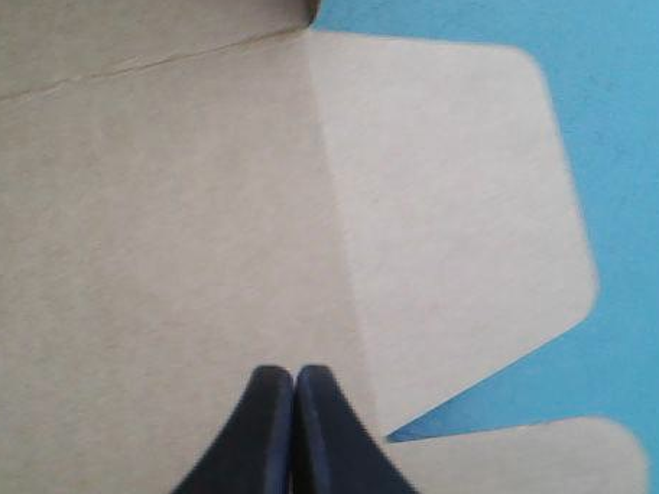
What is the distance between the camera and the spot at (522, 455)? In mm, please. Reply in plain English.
The depth of the spot at (522, 455) is 351 millimeters.

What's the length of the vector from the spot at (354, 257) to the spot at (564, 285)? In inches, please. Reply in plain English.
Taking depth into account, the spot at (354, 257) and the spot at (564, 285) are 4.4 inches apart.

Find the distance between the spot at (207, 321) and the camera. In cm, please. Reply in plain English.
Relative to the camera, the spot at (207, 321) sits at a depth of 34.5 centimeters.

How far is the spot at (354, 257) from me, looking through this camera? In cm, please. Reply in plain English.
The spot at (354, 257) appears at a camera distance of 37.0 centimeters.

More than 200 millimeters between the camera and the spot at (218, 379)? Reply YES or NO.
YES

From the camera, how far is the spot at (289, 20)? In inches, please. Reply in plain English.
The spot at (289, 20) lies at roughly 16.3 inches from the camera.

